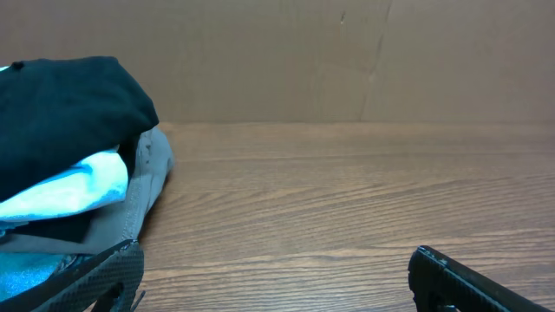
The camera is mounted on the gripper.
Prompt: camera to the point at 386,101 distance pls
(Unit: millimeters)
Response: 673 millimeters.

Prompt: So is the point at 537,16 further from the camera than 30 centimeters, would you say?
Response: Yes.

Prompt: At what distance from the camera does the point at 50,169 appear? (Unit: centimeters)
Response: 21.4 centimeters.

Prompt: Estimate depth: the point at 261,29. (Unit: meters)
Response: 0.533 meters.

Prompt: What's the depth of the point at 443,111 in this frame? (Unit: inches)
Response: 28.4 inches.

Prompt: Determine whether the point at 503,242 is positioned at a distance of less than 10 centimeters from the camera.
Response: No.

